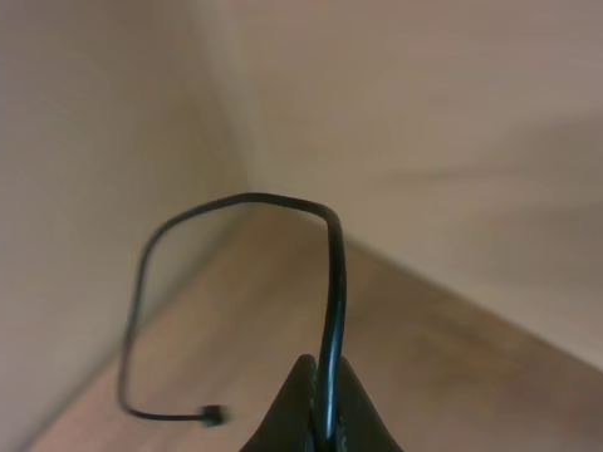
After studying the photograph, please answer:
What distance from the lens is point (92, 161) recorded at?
37.9 cm

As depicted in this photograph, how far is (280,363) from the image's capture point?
475 mm

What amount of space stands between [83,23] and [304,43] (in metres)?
0.18

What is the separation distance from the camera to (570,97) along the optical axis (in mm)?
250

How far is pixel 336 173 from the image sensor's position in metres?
0.48

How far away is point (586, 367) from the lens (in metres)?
0.42

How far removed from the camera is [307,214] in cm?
59.8

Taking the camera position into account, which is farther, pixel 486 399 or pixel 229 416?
pixel 229 416

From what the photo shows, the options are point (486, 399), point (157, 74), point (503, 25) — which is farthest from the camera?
point (486, 399)

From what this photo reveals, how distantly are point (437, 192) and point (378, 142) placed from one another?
0.07 metres

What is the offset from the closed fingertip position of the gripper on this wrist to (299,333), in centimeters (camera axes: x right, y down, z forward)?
(-0.6, 9.5, 39.8)

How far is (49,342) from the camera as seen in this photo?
43.0cm

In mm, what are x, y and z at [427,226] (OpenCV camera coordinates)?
(137, 1, 434)

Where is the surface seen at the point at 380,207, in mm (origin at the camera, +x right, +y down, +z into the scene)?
(92, -21, 469)

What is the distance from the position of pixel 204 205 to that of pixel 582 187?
406 millimetres

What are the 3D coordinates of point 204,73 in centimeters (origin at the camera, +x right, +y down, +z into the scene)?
(-10.2, -16.1, 43.4)

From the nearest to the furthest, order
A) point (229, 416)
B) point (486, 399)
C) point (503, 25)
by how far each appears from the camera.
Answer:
point (503, 25) < point (486, 399) < point (229, 416)

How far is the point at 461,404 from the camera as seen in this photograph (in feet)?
1.38

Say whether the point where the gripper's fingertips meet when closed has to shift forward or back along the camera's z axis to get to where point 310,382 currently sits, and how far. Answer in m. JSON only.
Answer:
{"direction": "back", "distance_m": 0.018}

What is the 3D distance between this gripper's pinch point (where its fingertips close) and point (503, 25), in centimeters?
25.4

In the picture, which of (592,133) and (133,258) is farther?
(133,258)

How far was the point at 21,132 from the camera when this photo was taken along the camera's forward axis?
0.32 meters

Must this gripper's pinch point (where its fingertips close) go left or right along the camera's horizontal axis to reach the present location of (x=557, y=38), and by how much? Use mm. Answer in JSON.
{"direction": "right", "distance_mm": 148}

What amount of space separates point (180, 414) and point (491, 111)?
433 mm

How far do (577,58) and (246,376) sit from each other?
0.43 m

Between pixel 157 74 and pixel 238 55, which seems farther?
pixel 238 55

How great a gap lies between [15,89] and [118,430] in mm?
356
